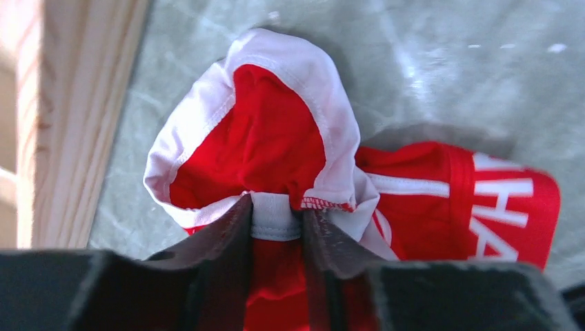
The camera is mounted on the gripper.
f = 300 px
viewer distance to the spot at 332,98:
11.3 cm
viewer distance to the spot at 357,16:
10.5 cm
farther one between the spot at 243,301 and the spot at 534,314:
The spot at 243,301
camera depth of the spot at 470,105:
11.5 cm
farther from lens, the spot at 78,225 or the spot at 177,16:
The spot at 78,225
